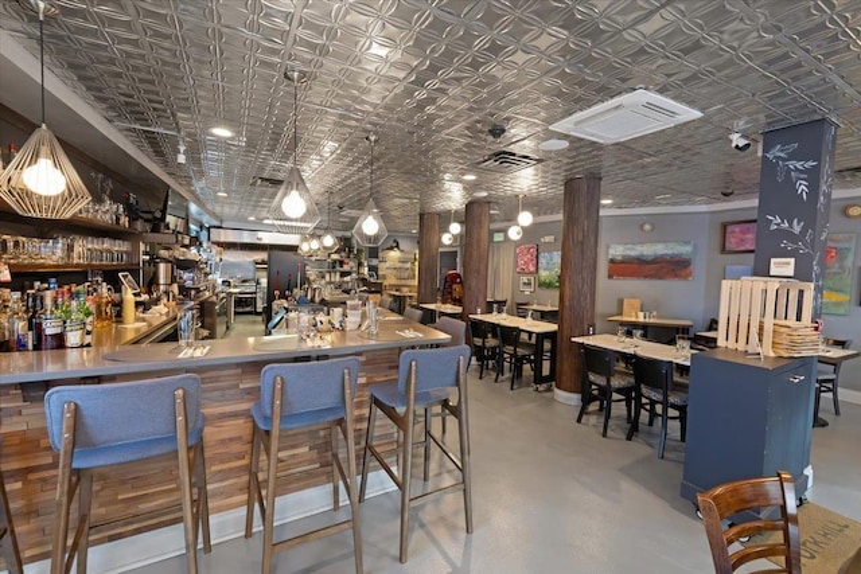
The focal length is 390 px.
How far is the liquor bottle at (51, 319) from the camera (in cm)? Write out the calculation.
Opposite edges: (52, 289), (51, 349)
Physical size ≈ 34.8 cm
Apparent size = √((52 − 51)² + (349 − 289)²) = 60 px
Depth = focal length × physical size / apparent size = 390 × 34.8 / 60 = 226.2 cm
